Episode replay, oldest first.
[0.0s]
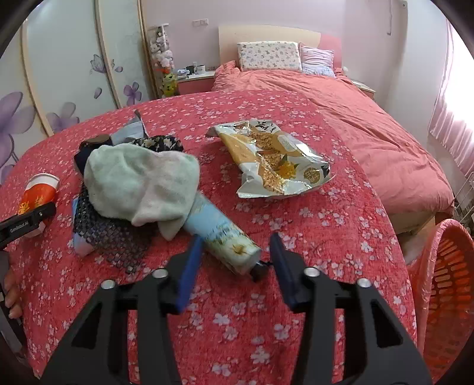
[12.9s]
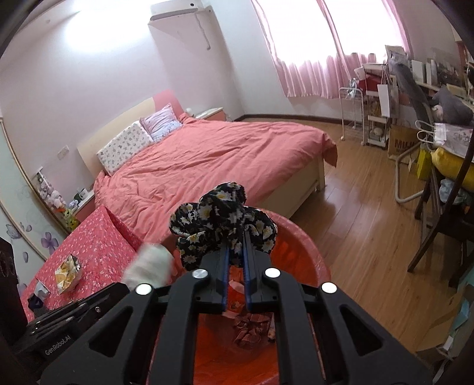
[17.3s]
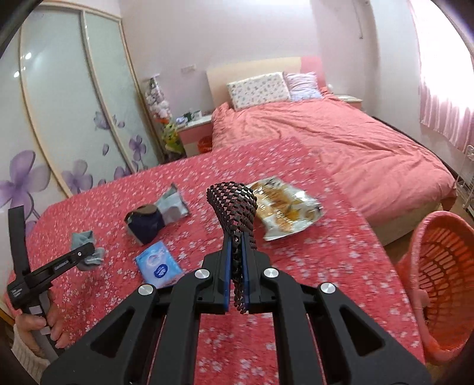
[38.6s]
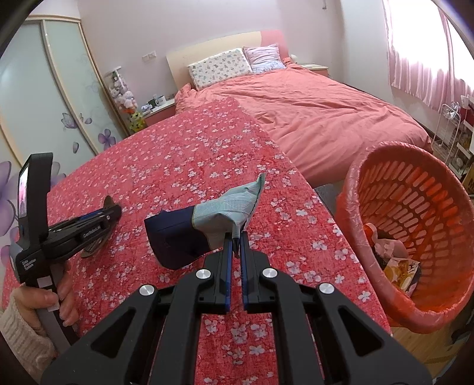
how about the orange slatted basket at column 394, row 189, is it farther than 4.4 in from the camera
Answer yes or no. Yes.
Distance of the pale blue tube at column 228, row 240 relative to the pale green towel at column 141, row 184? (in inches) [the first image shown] Around 3.1 in.
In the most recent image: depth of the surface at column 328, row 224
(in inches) Around 6.0 in.
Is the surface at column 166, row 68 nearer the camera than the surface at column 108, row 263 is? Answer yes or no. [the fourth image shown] No.
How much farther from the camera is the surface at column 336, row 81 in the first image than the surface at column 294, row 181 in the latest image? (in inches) 47.8 in.
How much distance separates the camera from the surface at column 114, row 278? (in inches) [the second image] Around 9.6 in.
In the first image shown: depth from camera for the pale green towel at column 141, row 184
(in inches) Around 5.1 in.
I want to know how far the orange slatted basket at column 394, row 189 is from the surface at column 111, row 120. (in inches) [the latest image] Around 97.7 in.
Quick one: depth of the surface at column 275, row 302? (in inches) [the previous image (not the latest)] Around 2.5 in.
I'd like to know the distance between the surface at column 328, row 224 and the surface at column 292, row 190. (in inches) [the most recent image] Around 2.1 in.
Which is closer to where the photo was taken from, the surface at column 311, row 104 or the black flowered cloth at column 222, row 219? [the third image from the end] The black flowered cloth at column 222, row 219.
